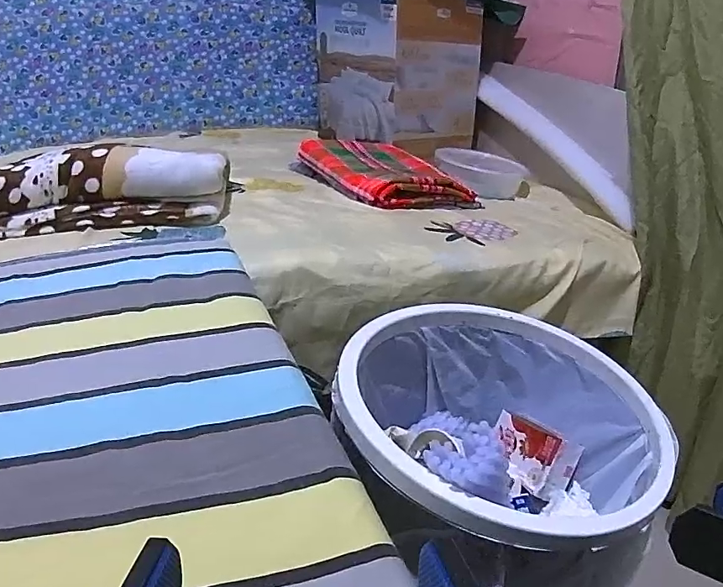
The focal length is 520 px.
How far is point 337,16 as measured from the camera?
1325mm

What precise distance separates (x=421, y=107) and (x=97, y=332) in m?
1.16

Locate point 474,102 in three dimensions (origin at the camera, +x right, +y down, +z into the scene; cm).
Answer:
(32.6, -55.8, 139.6)

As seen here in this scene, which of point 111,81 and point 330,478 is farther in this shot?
point 111,81

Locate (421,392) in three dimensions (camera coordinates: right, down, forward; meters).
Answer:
(0.052, 0.085, 0.442)

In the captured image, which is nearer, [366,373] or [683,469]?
[366,373]

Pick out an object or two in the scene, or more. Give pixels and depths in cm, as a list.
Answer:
- plastic bowl (483,171): 118.3 cm
- red-and-white carton (537,442): 37.6 cm
- white-rimmed trash bin (508,321): 43.4 cm

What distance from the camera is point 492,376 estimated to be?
447 millimetres

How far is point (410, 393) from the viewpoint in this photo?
1.427 ft

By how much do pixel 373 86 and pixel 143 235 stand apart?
32.03 inches

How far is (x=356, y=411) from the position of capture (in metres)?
0.29

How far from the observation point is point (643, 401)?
1.136 ft

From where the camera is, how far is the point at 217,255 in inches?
19.16

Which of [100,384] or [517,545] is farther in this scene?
[100,384]

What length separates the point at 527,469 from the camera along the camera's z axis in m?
0.38

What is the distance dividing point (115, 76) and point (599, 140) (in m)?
1.27

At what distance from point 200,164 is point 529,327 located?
0.57 m

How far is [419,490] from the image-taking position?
0.24 meters
